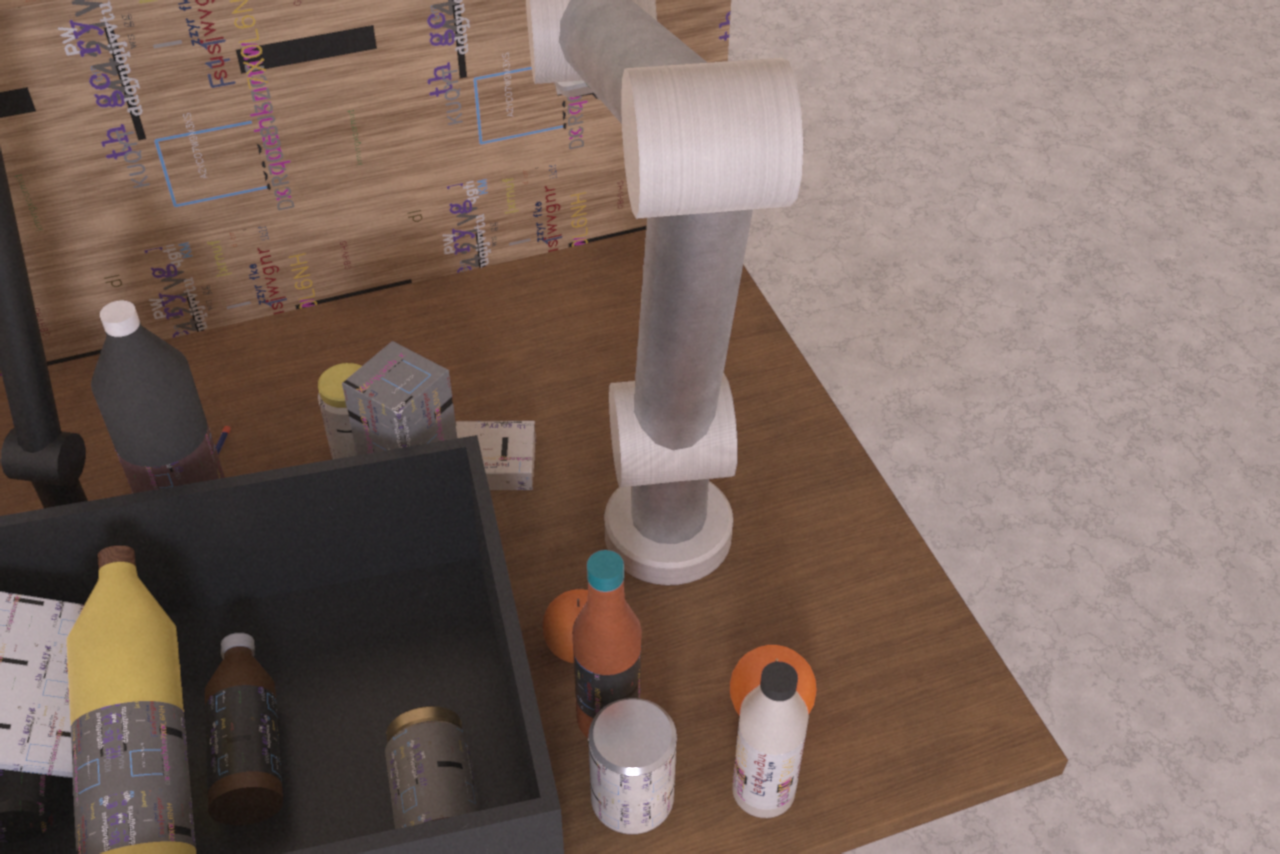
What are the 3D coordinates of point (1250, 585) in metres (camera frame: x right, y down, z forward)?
(1.137, 0.295, 2.565)

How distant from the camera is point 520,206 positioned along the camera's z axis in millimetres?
1699

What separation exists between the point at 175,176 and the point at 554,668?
26.91 inches

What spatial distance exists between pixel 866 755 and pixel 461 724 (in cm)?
37.2

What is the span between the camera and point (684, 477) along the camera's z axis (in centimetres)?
130.8

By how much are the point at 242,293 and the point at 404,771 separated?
706mm

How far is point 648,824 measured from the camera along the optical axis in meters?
1.201

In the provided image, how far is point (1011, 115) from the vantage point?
3.625 metres

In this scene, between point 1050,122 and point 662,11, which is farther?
point 1050,122

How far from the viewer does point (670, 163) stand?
0.905 m

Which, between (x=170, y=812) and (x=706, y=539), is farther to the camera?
(x=706, y=539)

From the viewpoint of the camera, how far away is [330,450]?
150.3cm

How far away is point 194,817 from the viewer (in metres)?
1.217

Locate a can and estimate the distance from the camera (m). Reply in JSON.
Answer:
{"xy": [632, 765], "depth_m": 1.135}

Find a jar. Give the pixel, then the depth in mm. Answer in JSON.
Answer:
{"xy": [429, 767], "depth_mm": 1171}

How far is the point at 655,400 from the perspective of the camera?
121.1cm

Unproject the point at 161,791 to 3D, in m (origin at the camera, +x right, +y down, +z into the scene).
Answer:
(-0.376, 0.287, 1.083)

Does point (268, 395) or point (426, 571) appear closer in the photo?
point (426, 571)

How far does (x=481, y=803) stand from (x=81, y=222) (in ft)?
2.554
